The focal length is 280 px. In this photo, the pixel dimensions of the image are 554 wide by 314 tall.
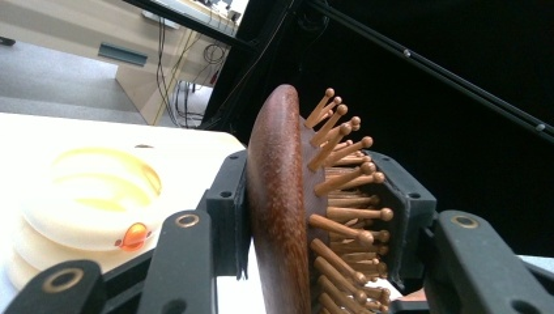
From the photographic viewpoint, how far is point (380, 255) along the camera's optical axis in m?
0.086

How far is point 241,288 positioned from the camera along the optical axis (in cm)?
31.9

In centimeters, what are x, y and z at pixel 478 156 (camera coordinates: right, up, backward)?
(71.2, 0.3, -99.7)

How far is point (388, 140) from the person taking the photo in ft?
3.917

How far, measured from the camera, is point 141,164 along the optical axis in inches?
9.93

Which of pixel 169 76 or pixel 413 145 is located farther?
pixel 169 76

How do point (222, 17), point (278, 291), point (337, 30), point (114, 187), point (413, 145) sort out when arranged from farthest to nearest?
point (222, 17), point (337, 30), point (413, 145), point (114, 187), point (278, 291)

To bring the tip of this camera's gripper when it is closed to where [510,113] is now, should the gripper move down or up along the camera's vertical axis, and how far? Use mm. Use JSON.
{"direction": "up", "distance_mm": 151}

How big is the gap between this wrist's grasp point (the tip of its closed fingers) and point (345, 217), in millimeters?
30

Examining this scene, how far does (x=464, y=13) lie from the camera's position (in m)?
0.997

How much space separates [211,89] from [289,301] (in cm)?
192.3

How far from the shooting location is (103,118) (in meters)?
1.508

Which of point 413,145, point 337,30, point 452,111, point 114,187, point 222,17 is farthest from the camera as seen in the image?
point 222,17

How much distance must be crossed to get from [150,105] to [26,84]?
1.876ft

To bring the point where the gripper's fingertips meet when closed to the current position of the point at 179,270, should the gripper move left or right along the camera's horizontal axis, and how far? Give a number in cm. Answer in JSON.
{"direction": "left", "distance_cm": 2.9}

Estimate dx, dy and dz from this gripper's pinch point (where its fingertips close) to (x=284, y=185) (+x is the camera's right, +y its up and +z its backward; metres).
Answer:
(-0.008, 0.000, 0.040)

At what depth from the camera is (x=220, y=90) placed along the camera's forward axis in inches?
58.97

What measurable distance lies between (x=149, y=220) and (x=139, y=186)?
49 millimetres

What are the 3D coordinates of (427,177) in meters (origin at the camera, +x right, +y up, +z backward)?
(0.587, -0.078, -1.104)

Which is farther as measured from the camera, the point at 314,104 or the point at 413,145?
the point at 314,104

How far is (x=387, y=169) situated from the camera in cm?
9.3

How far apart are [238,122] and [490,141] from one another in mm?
1144

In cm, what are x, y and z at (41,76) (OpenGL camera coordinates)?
(-127.4, 43.4, -151.5)

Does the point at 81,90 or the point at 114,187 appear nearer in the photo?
the point at 114,187

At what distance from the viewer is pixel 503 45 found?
93.2 centimetres

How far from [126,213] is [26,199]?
61 mm

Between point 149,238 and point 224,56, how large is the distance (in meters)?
1.620
